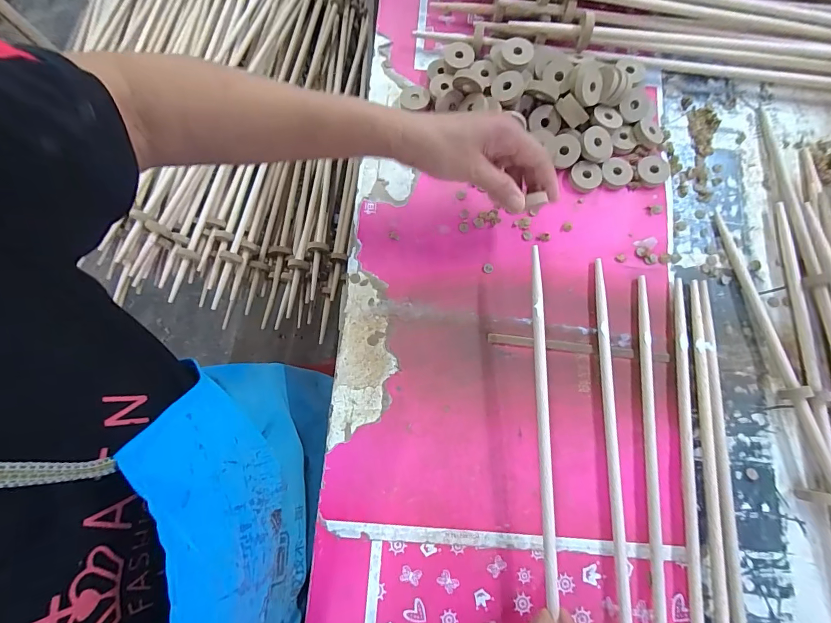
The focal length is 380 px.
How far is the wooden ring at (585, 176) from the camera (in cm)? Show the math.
Edge pixels: (568, 176), (602, 176)
Actual size ≈ 3.8 cm
Size in pixels = 602 − 568 = 34 px
Distance from the camera = focal length × actual size ÷ size in pixels = 380 × 3.8 ÷ 34 = 42.5 cm
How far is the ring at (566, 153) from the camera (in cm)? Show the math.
Edge pixels: (564, 133), (564, 169)
Actual size ≈ 4.1 cm
Size in pixels = 169 − 133 = 36 px
Distance from the camera = focal length × actual size ÷ size in pixels = 380 × 4.1 ÷ 36 = 43.3 cm
